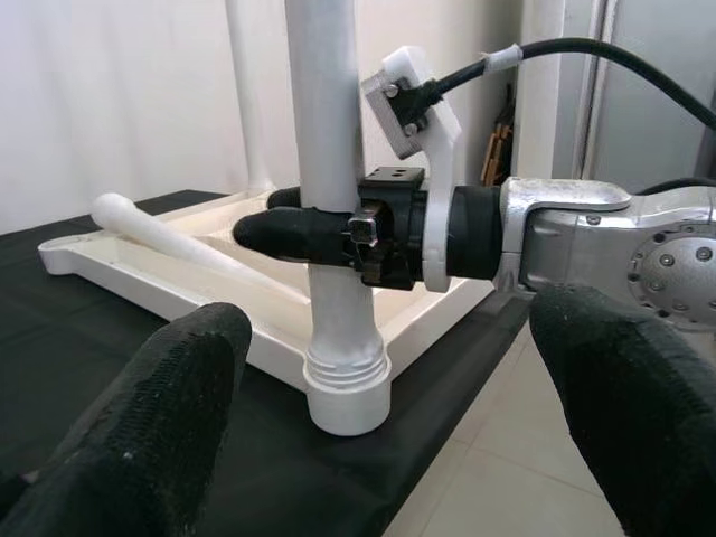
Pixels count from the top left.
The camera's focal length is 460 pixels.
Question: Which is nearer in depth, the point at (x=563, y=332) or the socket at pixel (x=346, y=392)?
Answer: The point at (x=563, y=332).

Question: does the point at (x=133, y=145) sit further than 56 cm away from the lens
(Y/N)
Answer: Y.

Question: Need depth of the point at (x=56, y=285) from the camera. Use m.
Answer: 0.501 m.

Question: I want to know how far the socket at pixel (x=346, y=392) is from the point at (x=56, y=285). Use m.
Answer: 0.409 m.

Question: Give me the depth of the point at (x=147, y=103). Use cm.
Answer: 81.9 cm.

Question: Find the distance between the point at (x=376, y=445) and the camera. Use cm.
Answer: 26.9 cm.

